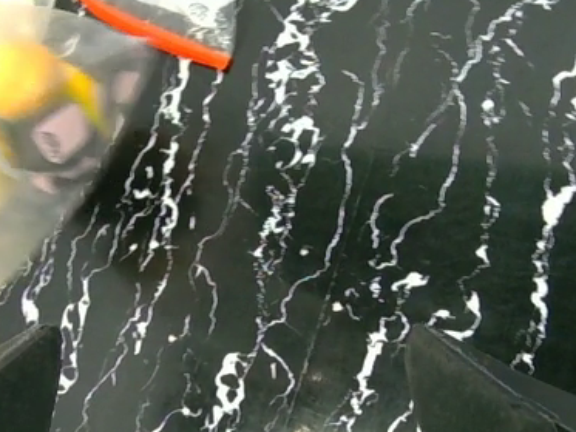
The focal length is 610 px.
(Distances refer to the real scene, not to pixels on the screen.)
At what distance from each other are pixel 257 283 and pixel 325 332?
0.217 ft

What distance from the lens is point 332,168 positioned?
462 mm

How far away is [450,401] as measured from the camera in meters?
0.12

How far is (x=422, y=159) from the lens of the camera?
0.44 m

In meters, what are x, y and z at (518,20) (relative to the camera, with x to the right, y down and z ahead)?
(0.159, -0.135, 0.443)

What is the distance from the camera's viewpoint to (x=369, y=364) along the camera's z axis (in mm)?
408

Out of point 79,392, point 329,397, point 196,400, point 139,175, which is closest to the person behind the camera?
point 329,397

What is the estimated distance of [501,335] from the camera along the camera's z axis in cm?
38.4

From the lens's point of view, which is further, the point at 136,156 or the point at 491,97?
the point at 136,156

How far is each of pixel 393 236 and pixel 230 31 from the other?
23.5 centimetres

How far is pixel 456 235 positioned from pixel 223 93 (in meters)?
0.23

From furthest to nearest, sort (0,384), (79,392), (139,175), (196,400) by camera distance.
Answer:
1. (139,175)
2. (79,392)
3. (196,400)
4. (0,384)

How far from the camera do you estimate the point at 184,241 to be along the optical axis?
0.49m

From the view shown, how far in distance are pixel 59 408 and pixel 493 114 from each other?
1.345 feet

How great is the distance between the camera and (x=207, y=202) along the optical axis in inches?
19.47

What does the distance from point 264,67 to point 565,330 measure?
30.3cm

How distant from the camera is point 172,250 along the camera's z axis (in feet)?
1.62

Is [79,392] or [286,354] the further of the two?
[79,392]

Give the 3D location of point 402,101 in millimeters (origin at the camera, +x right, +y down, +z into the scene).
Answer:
(83, -83, 457)

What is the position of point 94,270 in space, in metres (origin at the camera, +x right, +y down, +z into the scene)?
(-0.169, 0.048, 0.517)

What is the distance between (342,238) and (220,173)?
0.12 metres

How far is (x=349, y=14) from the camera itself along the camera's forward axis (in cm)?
49.7

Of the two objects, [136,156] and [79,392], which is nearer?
[79,392]
